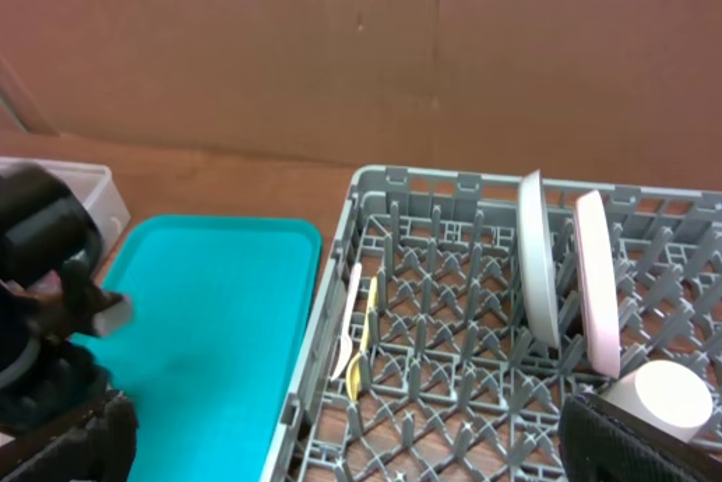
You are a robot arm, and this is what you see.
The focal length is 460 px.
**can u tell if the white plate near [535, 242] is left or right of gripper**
right

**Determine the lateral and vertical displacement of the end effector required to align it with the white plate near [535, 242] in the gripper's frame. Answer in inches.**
6.4in to the right and 3.4in down

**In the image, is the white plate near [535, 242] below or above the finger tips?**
above

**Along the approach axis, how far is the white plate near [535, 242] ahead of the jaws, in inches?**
11.4in

